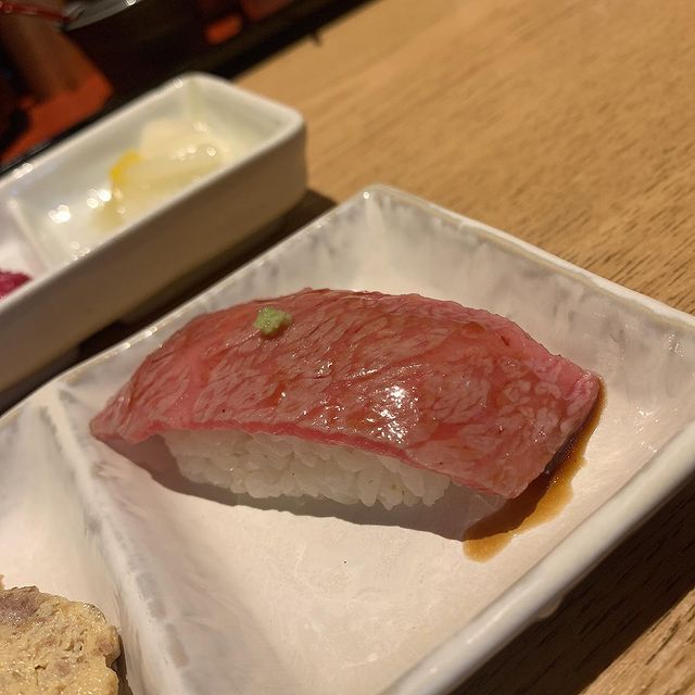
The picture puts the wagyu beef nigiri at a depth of 0.169 meters.
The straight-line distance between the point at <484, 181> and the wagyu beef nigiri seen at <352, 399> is 0.085 meters.
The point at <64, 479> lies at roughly 0.191 meters from the camera.
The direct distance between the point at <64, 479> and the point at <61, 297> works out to 0.041 meters.
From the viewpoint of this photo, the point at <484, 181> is 0.235 meters away.
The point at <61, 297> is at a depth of 0.214 meters.
